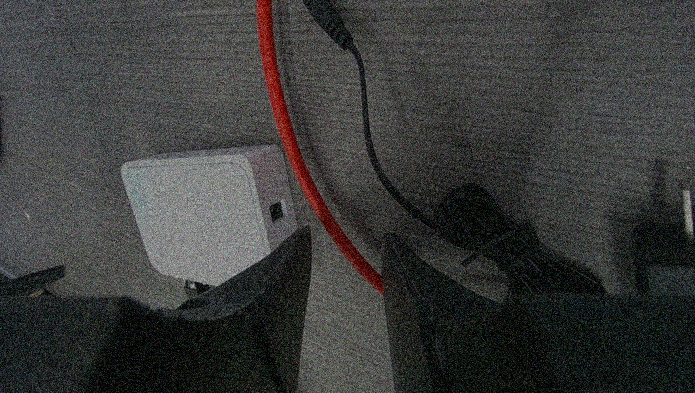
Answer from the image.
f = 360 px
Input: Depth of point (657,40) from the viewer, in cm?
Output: 9.1 centimeters
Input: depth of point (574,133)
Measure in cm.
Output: 10.7 centimeters
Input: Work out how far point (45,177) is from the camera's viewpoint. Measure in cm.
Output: 30.4 centimeters
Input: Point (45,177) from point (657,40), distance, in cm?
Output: 40.5 centimeters
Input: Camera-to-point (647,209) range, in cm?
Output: 10.4 centimeters
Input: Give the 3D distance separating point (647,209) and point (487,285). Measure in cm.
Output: 5.7 centimeters
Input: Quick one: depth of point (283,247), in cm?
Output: 11.9 centimeters
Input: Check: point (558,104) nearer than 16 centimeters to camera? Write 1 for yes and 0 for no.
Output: 1
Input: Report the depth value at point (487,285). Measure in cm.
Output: 13.6 centimeters
